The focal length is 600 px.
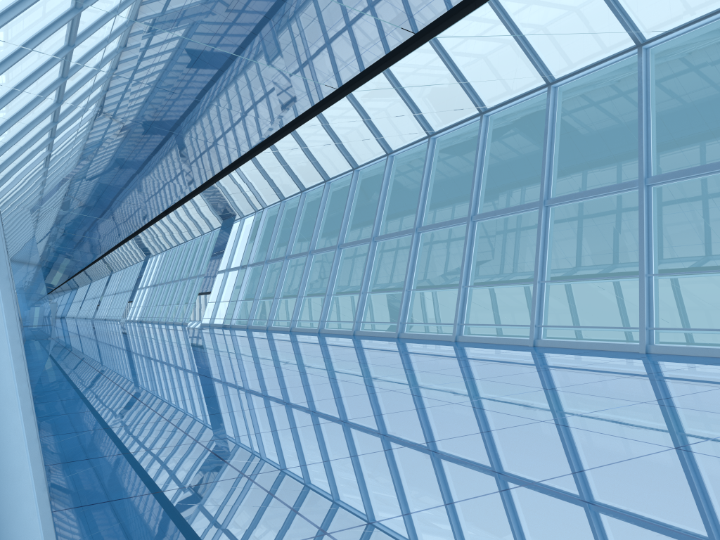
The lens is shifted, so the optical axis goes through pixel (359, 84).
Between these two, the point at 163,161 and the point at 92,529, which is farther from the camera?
the point at 163,161

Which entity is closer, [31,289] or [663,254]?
[31,289]

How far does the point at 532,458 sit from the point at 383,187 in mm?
12781

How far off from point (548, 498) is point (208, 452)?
2.03 metres

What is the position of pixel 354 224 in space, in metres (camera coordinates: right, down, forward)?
(-0.35, 9.31, 39.54)

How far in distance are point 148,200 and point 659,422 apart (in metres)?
15.4

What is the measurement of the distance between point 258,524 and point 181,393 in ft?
13.5

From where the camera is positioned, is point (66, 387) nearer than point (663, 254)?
Yes

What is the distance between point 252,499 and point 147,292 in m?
40.7

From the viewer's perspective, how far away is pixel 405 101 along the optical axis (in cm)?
985

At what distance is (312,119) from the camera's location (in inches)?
380

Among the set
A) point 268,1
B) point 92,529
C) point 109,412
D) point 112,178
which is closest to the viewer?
point 92,529

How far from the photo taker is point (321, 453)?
3.38m

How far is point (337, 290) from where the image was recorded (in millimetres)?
36325

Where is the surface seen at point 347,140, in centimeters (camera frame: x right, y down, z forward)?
(-26, 119, 1250)

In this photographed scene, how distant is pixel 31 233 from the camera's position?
20731 mm

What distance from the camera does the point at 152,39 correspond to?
24.9 feet

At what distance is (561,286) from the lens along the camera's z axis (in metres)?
47.9

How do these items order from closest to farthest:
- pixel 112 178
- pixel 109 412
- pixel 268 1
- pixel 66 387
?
pixel 109 412, pixel 268 1, pixel 66 387, pixel 112 178

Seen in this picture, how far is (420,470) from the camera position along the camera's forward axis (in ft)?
9.68

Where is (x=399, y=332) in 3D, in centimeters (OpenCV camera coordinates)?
(84, 522, 1256)

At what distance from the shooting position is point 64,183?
16195 millimetres

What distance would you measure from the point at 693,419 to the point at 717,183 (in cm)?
6069
